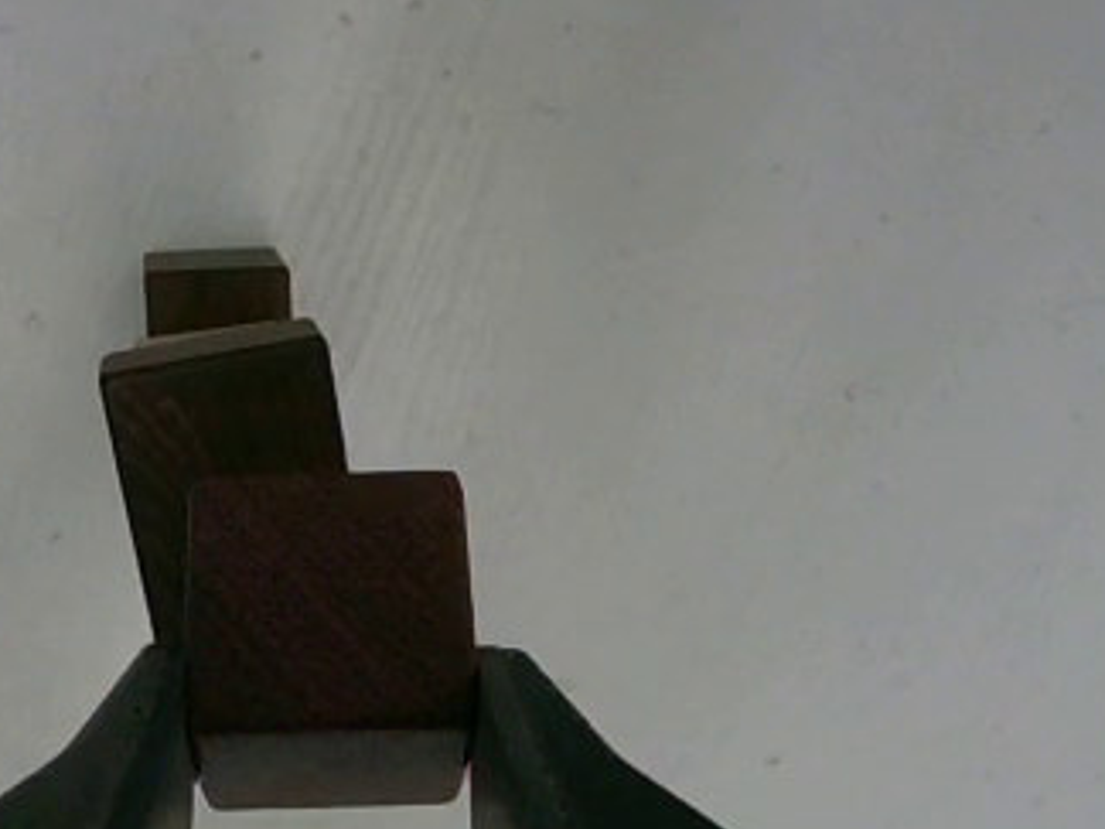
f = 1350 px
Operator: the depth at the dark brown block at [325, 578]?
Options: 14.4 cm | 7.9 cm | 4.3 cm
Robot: 14.4 cm
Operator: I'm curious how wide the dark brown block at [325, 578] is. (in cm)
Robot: 3.0 cm.
